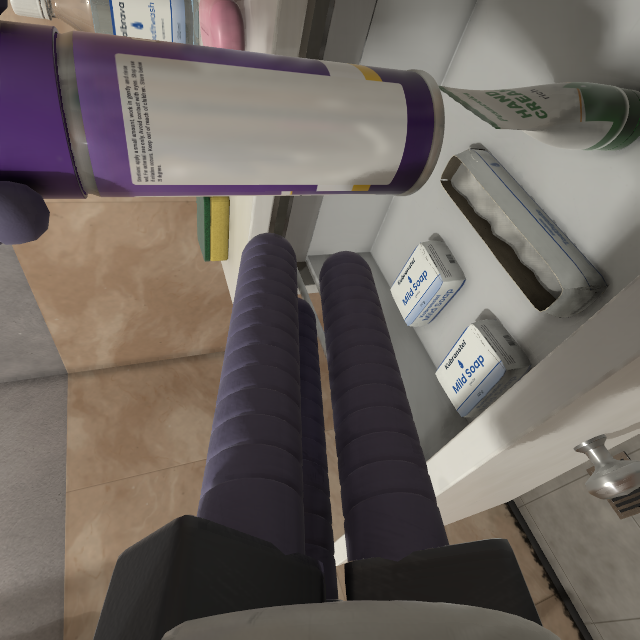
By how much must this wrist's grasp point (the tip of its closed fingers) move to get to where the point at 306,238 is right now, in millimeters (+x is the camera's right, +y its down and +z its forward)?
(-12, -96, 425)

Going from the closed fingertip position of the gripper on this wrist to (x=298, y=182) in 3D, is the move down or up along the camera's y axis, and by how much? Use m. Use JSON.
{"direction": "up", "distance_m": 0.033}

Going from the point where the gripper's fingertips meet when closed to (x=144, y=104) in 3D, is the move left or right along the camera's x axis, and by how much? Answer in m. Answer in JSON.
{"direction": "left", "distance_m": 0.042}

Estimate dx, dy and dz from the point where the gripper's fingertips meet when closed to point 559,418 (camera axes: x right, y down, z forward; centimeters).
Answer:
(10.0, 5.4, 2.1)

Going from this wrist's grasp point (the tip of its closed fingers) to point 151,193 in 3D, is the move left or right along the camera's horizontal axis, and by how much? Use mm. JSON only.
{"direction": "left", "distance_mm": 49}

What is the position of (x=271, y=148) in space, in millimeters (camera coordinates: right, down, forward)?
(-16, -55, 132)

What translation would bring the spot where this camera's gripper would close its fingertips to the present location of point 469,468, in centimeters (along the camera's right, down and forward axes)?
(7.8, 8.7, 5.8)

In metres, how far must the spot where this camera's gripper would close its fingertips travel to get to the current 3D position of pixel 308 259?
0.455

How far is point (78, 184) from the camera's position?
0.398 feet

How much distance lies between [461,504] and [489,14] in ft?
1.416

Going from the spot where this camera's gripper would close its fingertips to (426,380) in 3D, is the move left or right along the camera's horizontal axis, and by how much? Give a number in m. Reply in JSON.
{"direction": "right", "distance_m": 0.135}

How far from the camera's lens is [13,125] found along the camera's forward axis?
0.343 feet

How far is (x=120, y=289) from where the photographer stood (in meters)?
1.022

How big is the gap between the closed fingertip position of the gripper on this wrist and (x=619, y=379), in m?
0.114

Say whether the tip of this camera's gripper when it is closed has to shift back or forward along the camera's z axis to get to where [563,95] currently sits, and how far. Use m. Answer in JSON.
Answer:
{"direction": "forward", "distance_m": 0.109}

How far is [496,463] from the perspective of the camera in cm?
20.1

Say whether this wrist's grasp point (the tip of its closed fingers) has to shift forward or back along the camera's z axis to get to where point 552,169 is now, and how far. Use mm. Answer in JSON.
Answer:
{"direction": "forward", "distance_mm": 203}

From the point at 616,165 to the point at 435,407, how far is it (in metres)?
0.290

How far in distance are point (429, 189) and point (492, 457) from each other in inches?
14.85

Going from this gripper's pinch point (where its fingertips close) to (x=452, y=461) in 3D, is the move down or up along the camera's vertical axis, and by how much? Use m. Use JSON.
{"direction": "down", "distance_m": 0.088}
